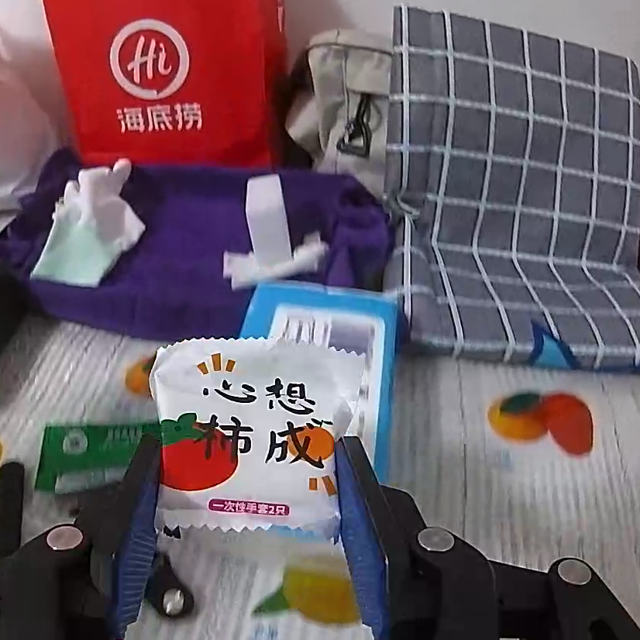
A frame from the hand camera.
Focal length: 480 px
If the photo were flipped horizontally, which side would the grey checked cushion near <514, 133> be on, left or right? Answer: Left
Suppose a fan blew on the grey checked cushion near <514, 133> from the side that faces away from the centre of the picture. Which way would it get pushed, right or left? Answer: Left
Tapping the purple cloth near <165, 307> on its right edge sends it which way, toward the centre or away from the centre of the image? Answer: Away from the centre
